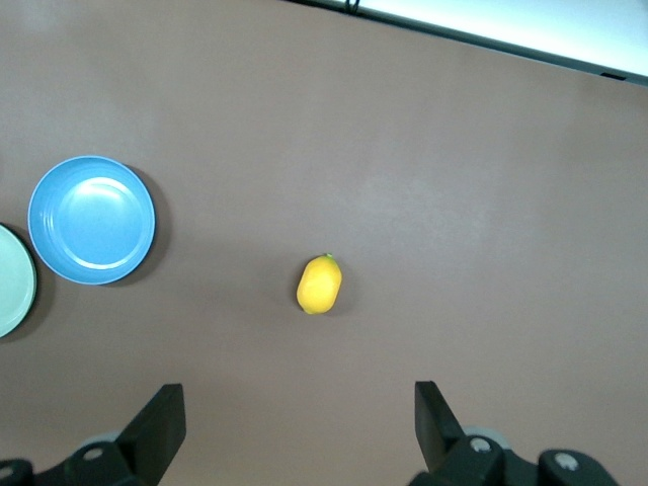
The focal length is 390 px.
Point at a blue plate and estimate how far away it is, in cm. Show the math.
Pixel: (91, 219)
Edges: (91, 156), (91, 285)
Size in pixels = 285 - 156 = 129 px
Real size ≈ 20.0 cm
Depth = focal length * real size / size in pixels = 390 * 20.0 / 129 = 60.5 cm
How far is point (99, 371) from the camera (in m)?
0.633
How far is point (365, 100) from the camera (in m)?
0.599
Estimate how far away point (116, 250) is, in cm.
61.5
